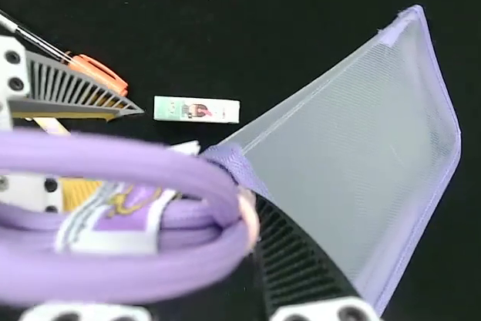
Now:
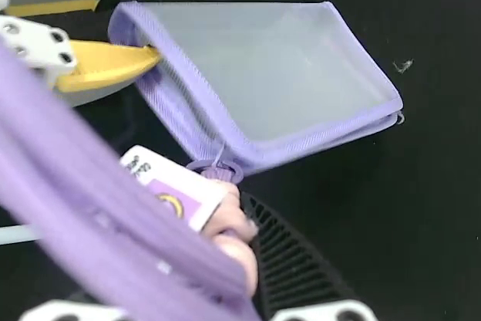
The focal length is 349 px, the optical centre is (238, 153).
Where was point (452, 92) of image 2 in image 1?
out of view
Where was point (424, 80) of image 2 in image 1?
out of view
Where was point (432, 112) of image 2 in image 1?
out of view
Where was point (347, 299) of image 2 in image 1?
on the gripper
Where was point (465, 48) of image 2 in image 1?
out of view
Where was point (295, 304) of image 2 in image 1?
on the gripper
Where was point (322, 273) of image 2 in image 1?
on the gripper
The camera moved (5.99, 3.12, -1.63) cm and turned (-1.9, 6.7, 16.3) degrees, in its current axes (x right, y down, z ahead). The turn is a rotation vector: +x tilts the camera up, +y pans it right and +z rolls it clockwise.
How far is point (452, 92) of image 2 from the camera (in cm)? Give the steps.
In image 1: out of view, so can't triangulate
Depth: about 37.5 cm
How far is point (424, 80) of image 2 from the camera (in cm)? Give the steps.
In image 1: out of view, so can't triangulate
Depth: about 36.6 cm
